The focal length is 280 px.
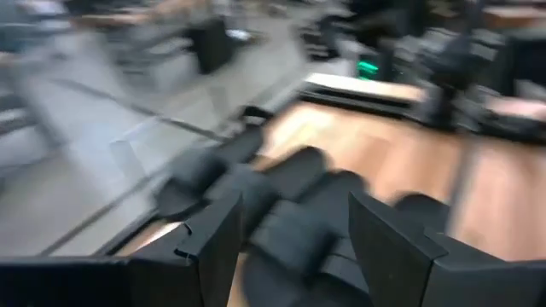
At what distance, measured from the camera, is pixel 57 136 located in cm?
283.4

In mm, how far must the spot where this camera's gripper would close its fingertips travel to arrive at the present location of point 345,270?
207

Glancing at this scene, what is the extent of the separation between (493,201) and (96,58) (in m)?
4.699

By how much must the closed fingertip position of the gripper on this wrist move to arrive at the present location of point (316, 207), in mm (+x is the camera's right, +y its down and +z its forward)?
(49, 54, 282)

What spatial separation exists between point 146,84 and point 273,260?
3933mm

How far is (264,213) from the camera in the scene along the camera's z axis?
37.3cm

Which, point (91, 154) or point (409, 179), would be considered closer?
point (409, 179)

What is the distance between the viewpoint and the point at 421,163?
1.772 feet

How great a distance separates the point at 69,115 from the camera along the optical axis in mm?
3204

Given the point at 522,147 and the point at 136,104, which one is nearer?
the point at 522,147

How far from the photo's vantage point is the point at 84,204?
2.007 metres

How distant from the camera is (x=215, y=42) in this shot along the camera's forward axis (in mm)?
3443

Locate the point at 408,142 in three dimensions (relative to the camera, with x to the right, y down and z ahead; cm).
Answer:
(28.9, -2.9, 59.7)

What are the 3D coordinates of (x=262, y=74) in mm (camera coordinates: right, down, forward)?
(-157, -1023, 3471)

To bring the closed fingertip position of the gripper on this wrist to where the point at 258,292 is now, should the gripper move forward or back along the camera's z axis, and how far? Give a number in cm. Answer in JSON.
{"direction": "forward", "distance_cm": 20.0}

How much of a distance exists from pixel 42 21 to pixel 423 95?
14.569ft

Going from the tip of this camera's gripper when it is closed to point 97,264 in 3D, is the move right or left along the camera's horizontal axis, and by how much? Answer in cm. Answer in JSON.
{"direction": "left", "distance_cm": 3.3}

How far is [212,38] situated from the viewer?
339.5cm

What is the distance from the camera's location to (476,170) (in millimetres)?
505

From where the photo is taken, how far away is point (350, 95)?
30.37 inches

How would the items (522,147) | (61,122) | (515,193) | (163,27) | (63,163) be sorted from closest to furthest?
(515,193), (522,147), (63,163), (61,122), (163,27)

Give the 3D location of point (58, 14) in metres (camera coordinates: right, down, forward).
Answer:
(-2.709, -1.778, 3.424)

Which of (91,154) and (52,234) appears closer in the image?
(52,234)

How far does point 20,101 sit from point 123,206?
1.558m

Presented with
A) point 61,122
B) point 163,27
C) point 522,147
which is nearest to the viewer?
point 522,147

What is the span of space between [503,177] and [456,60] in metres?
0.232

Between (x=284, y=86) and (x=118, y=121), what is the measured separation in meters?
1.859
